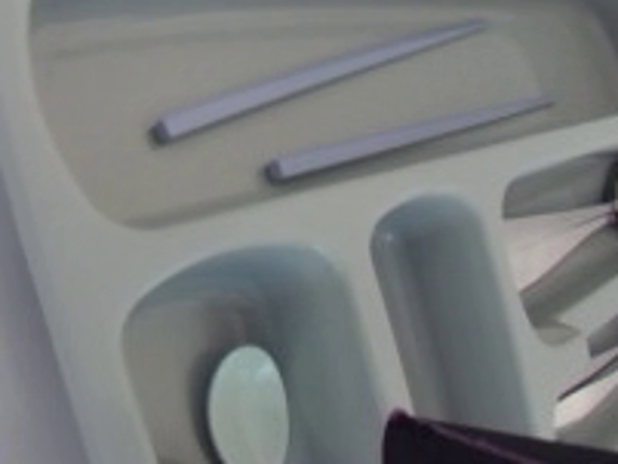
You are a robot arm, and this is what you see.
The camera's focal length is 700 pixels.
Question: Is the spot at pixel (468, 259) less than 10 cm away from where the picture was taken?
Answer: no

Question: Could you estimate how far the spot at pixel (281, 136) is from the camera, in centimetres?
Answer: 21 cm.

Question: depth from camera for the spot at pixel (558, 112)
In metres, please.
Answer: I'd estimate 0.32 m.

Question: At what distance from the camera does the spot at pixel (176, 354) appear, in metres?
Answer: I'd estimate 0.18 m.

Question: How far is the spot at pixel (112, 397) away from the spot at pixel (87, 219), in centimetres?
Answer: approx 4 cm

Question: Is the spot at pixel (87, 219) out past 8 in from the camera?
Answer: no

